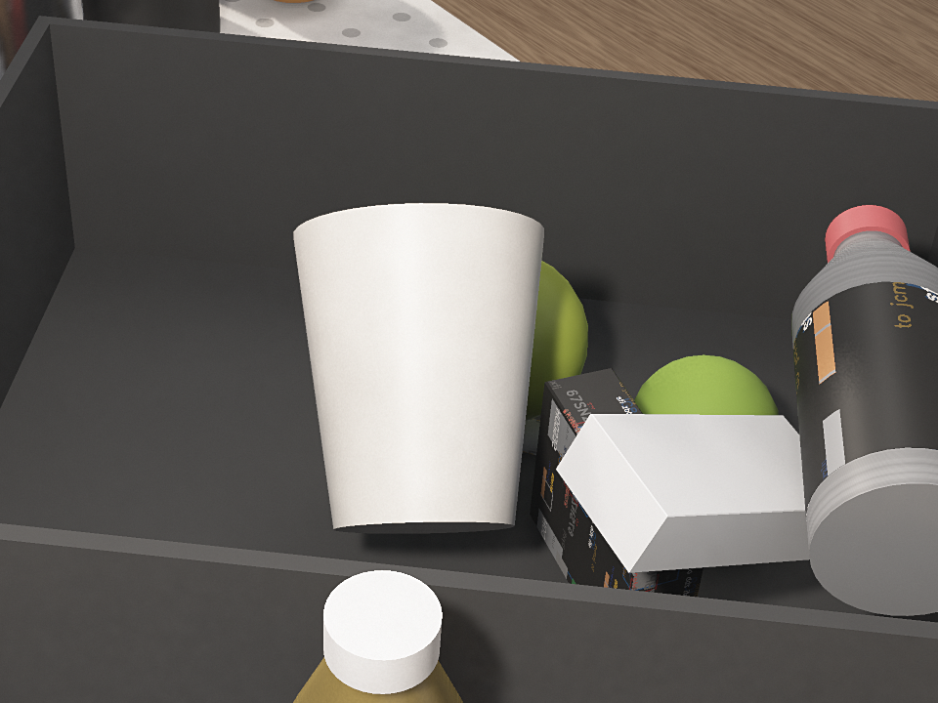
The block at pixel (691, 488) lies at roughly 53 cm from the camera.
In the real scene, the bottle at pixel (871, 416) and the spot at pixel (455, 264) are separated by 15 cm, point to point.
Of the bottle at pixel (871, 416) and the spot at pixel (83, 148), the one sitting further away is the spot at pixel (83, 148).
